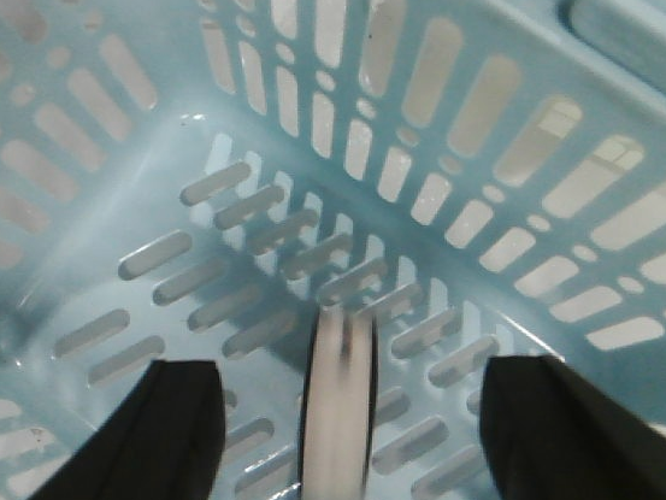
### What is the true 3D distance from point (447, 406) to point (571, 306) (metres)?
0.075

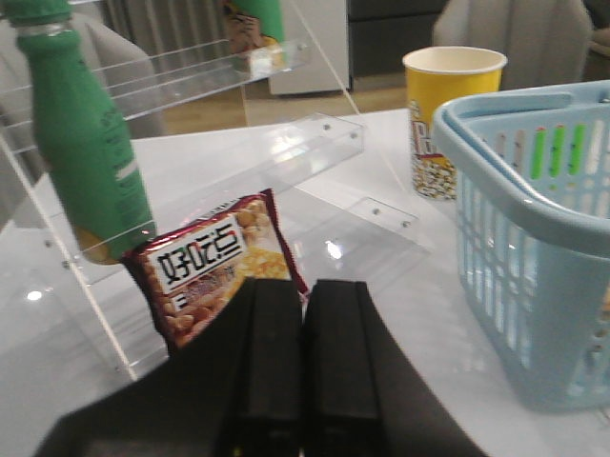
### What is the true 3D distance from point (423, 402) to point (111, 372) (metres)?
0.411

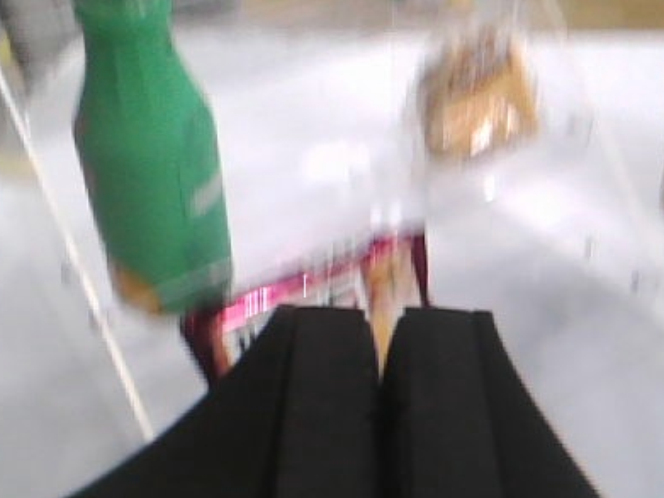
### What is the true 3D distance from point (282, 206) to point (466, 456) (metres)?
0.610

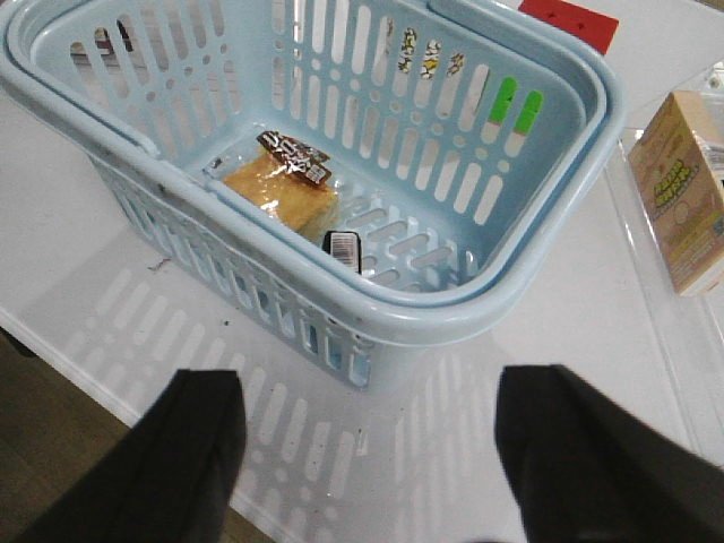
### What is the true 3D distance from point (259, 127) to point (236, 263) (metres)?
0.220

